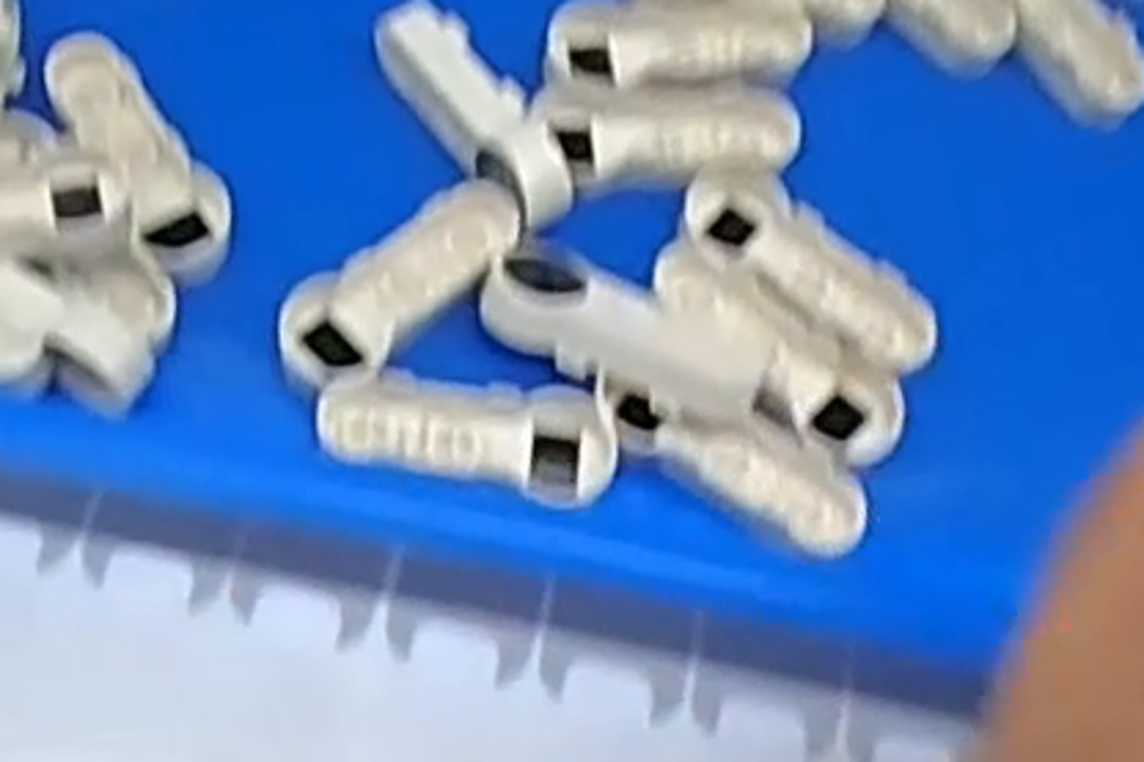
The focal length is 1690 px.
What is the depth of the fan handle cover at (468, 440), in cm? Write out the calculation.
Opposite edges: (318, 398), (618, 459)
True size ≈ 5.3 cm
Size in the image = √((618 - 318)² + (459 - 398)²) = 306 px
Depth = focal length × true size / size in the image = 1690 × 5.3 / 306 = 29.3 cm
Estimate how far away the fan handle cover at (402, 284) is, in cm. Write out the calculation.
Opposite edges: (283, 362), (521, 209)
True size ≈ 5.1 cm
Size in the image = √((521 - 283)² + (362 - 209)²) = 283 px
Depth = focal length × true size / size in the image = 1690 × 5.1 / 283 = 30.5 cm
